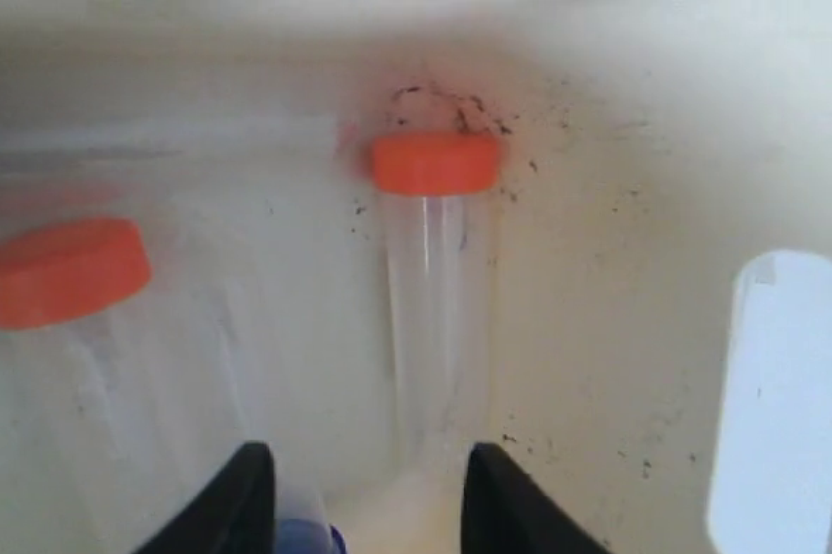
lateral gap from the fingertips to the orange-red cap @ x=57, y=274 (mm; count right as positive):
-65
up-down alignment to the orange-red cap @ x=57, y=274, tool frame (mm; count up as positive):
28
the orange-red cap @ x=57, y=274 depth along approach from the fingertips (mm):
37
